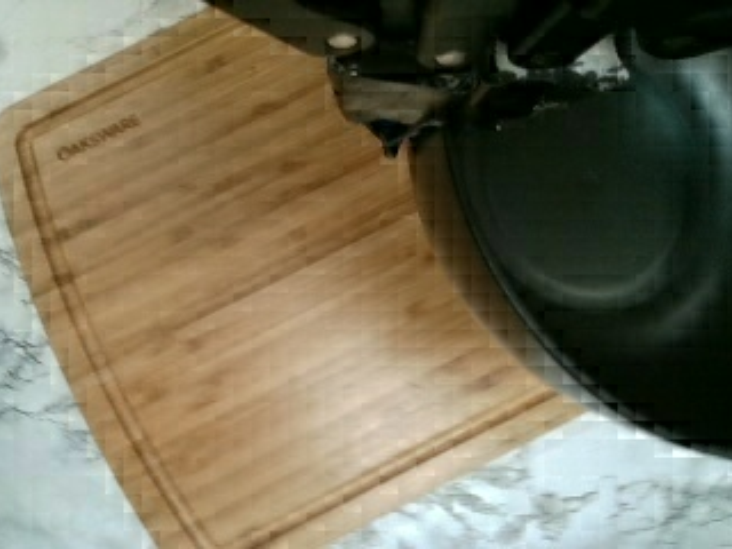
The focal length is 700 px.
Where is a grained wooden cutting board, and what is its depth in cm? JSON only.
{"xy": [298, 385], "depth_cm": 38.1}
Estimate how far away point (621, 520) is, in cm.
38.6
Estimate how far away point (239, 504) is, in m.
0.38
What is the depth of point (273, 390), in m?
0.38
